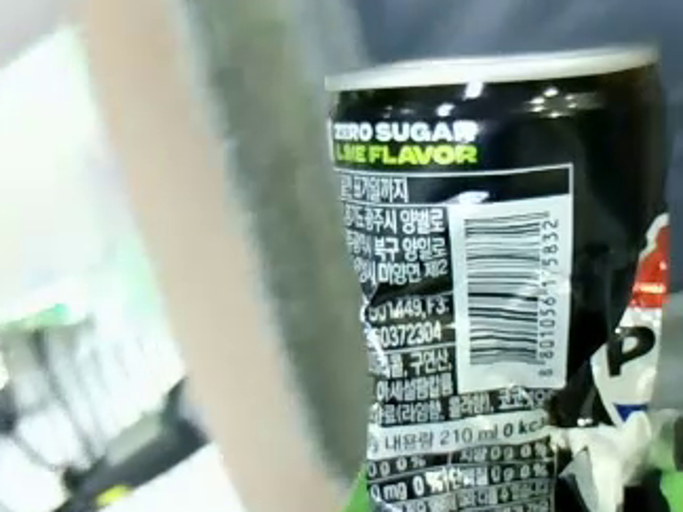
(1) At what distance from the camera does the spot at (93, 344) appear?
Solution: 60.4 cm
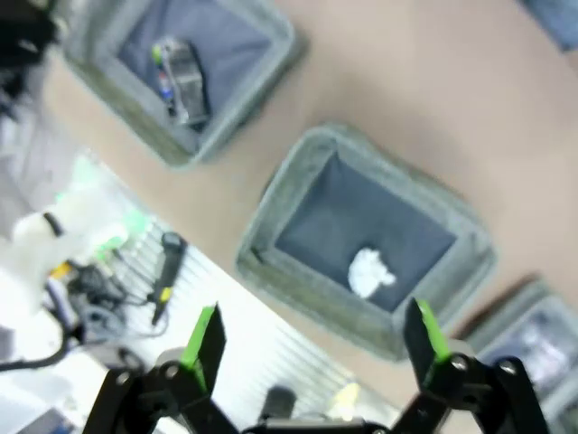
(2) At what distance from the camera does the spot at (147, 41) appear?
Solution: 40.7 cm
